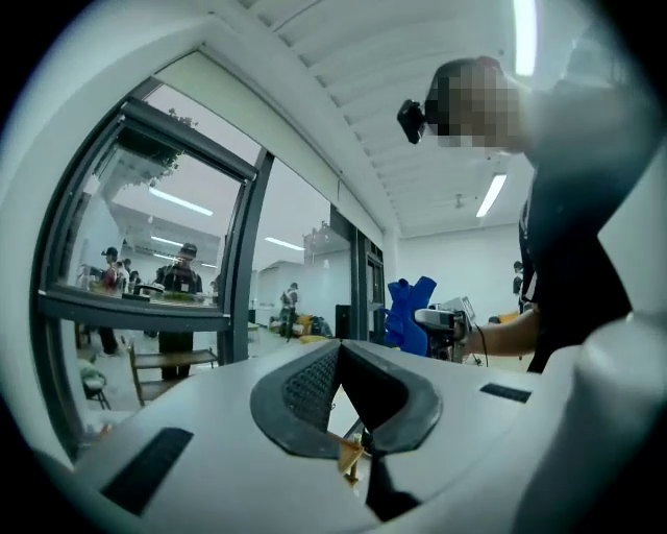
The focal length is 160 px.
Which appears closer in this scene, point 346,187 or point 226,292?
point 226,292

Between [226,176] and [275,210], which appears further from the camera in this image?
[275,210]

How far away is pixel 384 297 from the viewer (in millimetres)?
2932

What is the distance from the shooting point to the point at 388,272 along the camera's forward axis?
3050 mm

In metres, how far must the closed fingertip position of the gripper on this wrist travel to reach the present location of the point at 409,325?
0.158

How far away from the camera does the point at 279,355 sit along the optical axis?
0.251ft

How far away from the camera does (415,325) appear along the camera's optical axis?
0.721ft

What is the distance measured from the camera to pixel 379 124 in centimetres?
141.5

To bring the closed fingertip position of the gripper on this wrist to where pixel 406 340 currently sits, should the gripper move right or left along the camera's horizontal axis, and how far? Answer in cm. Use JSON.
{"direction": "right", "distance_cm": 9.7}

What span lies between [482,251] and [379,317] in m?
2.876

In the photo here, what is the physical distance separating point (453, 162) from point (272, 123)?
238.3cm

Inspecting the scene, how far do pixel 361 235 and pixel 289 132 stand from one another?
1.708 metres

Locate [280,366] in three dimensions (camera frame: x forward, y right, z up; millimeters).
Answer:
(64, -27, -48)

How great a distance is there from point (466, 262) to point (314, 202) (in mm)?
3453

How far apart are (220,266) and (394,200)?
2928 millimetres

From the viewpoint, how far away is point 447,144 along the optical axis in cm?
150.5

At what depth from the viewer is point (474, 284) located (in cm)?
272.9

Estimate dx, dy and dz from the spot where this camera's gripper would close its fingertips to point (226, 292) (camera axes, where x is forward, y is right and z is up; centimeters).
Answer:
(56.4, -55.4, -8.2)

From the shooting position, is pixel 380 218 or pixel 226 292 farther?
pixel 380 218

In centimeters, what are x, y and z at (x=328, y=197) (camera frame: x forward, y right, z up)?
(149.4, -9.2, 67.2)

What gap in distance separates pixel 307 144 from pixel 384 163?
3.922ft

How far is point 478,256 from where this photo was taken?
2.883m

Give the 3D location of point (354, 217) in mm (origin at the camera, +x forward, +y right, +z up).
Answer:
(2043, 225, 635)

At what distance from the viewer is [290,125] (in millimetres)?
1077

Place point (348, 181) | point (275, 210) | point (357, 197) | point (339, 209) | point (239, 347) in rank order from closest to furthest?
point (239, 347) < point (275, 210) < point (339, 209) < point (348, 181) < point (357, 197)

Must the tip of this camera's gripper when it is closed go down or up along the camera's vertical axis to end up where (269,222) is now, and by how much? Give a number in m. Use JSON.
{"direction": "up", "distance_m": 0.356}

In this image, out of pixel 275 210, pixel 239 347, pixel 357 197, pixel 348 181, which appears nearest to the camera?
pixel 239 347
